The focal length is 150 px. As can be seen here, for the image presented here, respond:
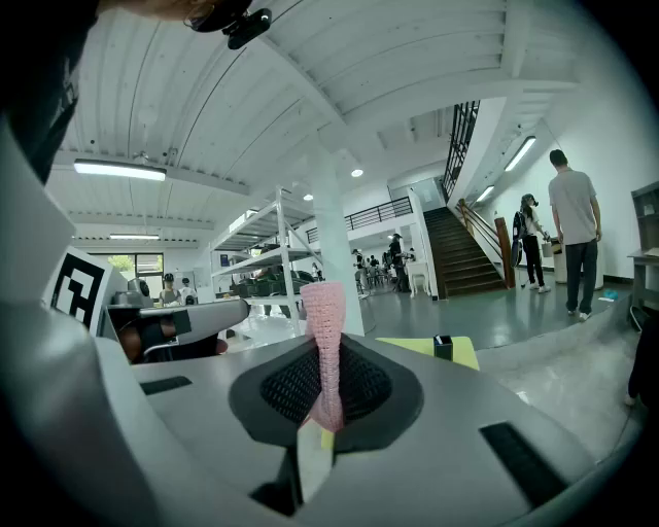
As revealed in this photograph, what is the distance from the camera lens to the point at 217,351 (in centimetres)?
13.9

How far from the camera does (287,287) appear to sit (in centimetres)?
122.3

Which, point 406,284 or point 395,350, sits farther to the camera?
point 406,284

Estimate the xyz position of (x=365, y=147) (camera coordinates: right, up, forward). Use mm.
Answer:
(1101, 3695, 4456)

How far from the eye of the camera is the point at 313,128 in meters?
1.565

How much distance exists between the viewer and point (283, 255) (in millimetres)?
1235

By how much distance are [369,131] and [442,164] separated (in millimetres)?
5049

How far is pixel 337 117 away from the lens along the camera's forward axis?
4.300 ft

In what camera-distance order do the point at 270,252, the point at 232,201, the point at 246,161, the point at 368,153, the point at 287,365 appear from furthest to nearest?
1. the point at 368,153
2. the point at 232,201
3. the point at 246,161
4. the point at 270,252
5. the point at 287,365

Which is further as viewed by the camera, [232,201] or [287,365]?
[232,201]

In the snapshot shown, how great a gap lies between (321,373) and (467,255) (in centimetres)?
419.5

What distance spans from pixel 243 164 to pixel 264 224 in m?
1.151

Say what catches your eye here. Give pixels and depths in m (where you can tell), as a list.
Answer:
- cloth (325, 336): 0.090 m
- table (418, 350)

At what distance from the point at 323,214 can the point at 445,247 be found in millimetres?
3491

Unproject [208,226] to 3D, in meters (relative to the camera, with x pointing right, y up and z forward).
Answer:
(-3.272, 0.875, 3.498)

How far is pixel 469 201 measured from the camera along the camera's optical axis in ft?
11.593

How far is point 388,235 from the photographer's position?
6.103m

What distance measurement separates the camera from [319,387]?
0.290 ft
